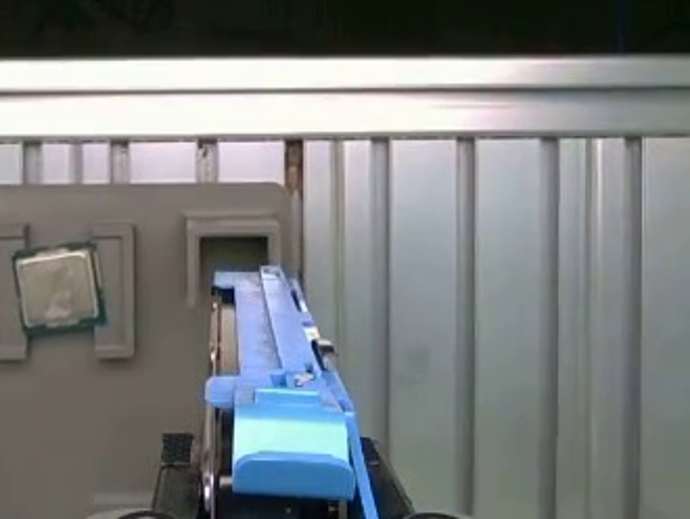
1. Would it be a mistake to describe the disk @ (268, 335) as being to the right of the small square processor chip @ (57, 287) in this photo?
no
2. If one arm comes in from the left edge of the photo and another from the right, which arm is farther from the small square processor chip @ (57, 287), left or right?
right
